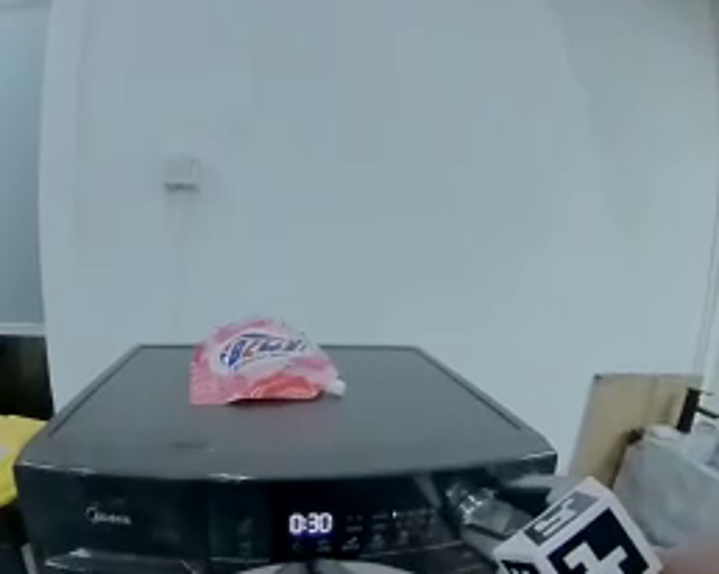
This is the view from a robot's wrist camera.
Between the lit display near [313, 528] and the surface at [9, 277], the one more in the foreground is the lit display near [313, 528].
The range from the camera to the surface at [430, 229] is 114.6 cm.
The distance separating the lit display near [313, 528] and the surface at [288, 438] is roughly 10.5 cm.
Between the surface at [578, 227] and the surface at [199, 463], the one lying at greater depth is the surface at [578, 227].
